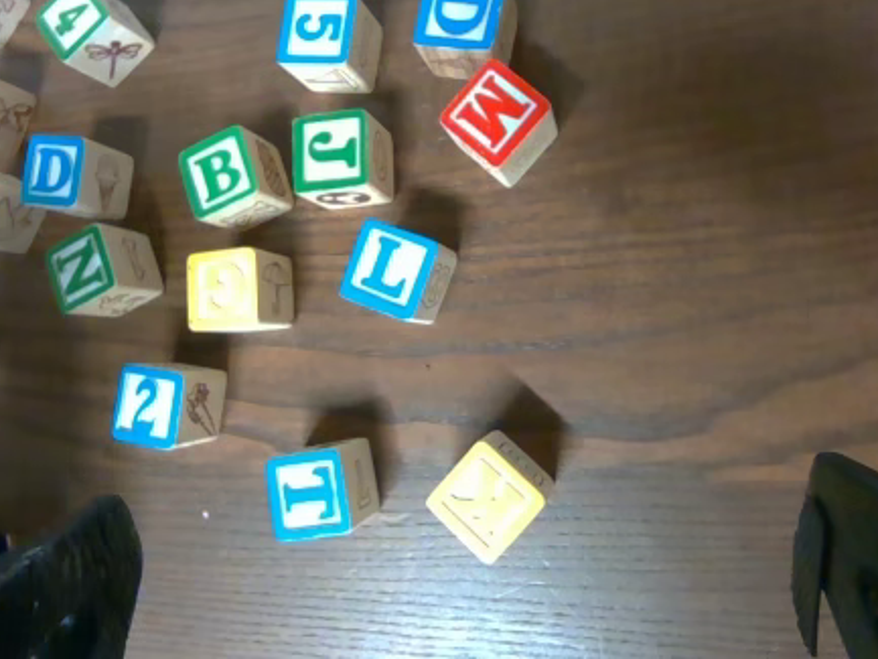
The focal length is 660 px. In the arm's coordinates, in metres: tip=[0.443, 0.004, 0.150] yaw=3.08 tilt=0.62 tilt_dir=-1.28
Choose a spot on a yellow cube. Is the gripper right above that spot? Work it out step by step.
Yellow cube: pixel (487, 499)
Spot straight below the gripper: (549, 444)
Error right in the image ≈ -0.018 m
Error up in the image ≈ -0.017 m
Image right, in the arm's axes = (cos(yaw), sin(yaw)) = (cos(3.08), sin(3.08)) = (-0.998, 0.062)
Image up, in the arm's axes = (-sin(yaw), cos(yaw)) = (-0.062, -0.998)
Move = error right × image right + error up × image up = -0.018 × (-0.998, 0.062) + (-0.017) × (-0.062, -0.998) = (0.019, 0.016) m
Target = tip + move = (0.443, 0.004) + (0.019, 0.016) = (0.462, 0.020) m
Length of the move = √(0.019² + 0.016²) = 0.025 m
Lined up (within 0.02 m)? 0.025 ≥ 0.02, so no
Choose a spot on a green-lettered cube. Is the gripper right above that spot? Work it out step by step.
Green-lettered cube: pixel (343, 175)
Spot straight below the gripper: (549, 444)
Error right in the image ≈ -0.070 m
Error up in the image ≈ 0.098 m
Image right, in the arm's axes = (cos(yaw), sin(yaw)) = (cos(3.08), sin(3.08)) = (-0.998, 0.062)
Image up, in the arm's axes = (-sin(yaw), cos(yaw)) = (-0.062, -0.998)
Move = error right × image right + error up × image up = -0.070 × (-0.998, 0.062) + 0.098 × (-0.062, -0.998) = (0.064, -0.102) m
Target = tip + move = (0.443, 0.004) + (0.064, -0.102) = (0.507, -0.098) m
Length of the move = √(0.064² + (-0.102)²) = 0.120 m
Lined up (within 0.02 m)? 0.120 ≥ 0.02, so no
